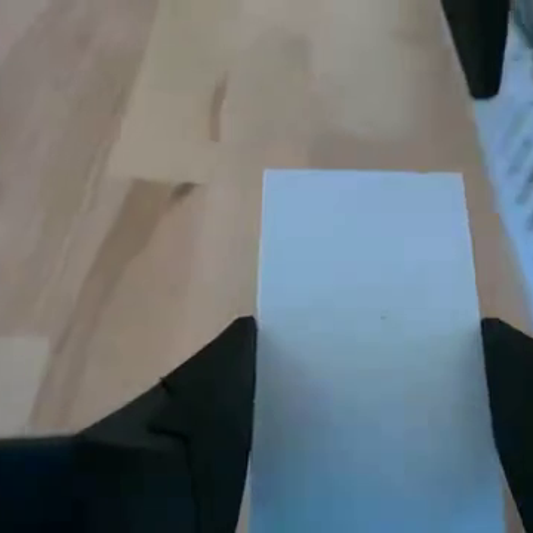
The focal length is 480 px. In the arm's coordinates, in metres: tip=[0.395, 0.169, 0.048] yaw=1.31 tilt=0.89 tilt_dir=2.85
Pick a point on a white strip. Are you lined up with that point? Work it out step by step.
White strip: pixel (373, 459)
Where the gripper would land if lowered vertically: (380, 348)
Error right in the image: about -0.003 m
Error up in the image: about -0.025 m
Image right, in the arm's axes = (cos(yaw), sin(yaw)) = (cos(1.31), sin(1.31)) = (0.258, 0.966)
Image up, in the arm's axes = (-sin(yaw), cos(yaw)) = (-0.966, 0.258)
Move = error right * image right + error up * image up = -0.003 * (0.258, 0.966) + (-0.025) * (-0.966, 0.258) = (0.023, -0.009) m
New position = tip + move = (0.395, 0.169) + (0.023, -0.009) = (0.418, 0.160) m
Length of the move = sqrt(0.023^2 + (-0.009)^2) = 0.025 m
Lined up (within 0.02 m)? 0.025 >= 0.02, so no
